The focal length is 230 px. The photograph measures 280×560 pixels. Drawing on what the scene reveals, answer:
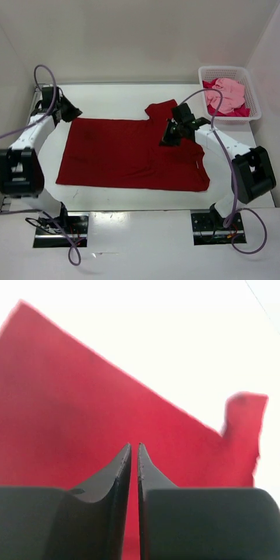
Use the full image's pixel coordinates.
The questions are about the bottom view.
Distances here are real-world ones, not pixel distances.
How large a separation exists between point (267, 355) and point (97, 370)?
393 millimetres

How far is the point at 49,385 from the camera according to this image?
0.248 metres

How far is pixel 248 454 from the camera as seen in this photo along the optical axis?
520 mm

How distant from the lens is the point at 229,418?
1.470 feet

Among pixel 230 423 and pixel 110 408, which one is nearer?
pixel 110 408

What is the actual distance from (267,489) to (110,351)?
0.582m

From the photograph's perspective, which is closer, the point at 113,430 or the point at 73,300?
the point at 73,300

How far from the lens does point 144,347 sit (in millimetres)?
306

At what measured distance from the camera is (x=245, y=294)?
0.402 m

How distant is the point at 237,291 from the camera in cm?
38.9

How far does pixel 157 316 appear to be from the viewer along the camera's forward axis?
309mm

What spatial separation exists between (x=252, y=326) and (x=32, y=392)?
1.342ft

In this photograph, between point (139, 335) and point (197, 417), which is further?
point (197, 417)

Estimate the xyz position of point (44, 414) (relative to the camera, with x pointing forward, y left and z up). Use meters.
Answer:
(0.251, 0.104, 0.006)

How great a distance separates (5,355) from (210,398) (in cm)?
31.4

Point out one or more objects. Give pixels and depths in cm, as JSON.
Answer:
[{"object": "shirt", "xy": [73, 408], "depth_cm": 26.8}]

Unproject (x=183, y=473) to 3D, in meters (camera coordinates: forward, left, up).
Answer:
(0.401, -0.075, -0.095)

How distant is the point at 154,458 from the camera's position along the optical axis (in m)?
0.356
